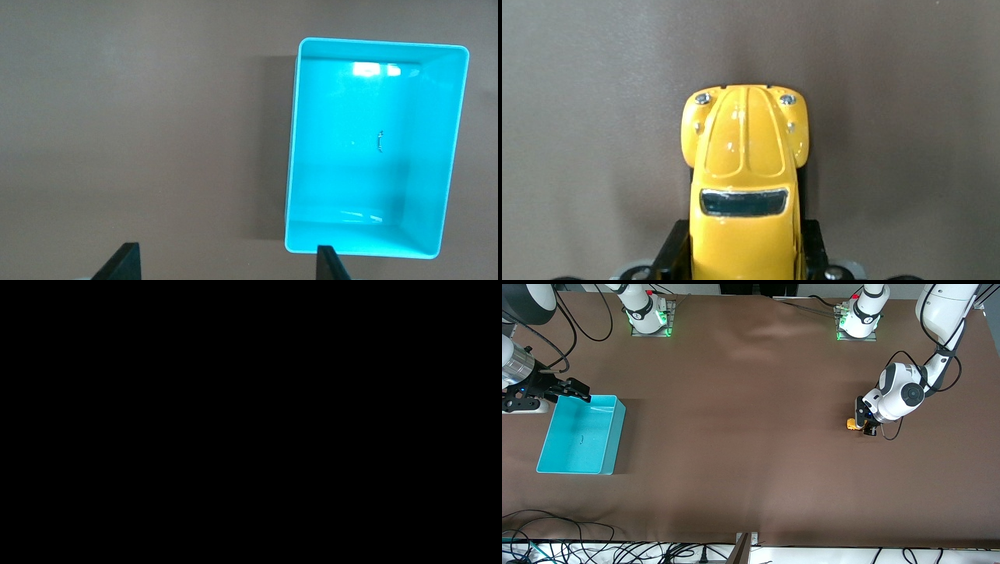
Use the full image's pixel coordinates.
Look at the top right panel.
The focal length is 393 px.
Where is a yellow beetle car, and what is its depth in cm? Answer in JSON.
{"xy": [743, 199], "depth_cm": 12.6}
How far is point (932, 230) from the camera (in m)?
0.171
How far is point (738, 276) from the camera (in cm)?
12.4
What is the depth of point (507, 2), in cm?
15.3
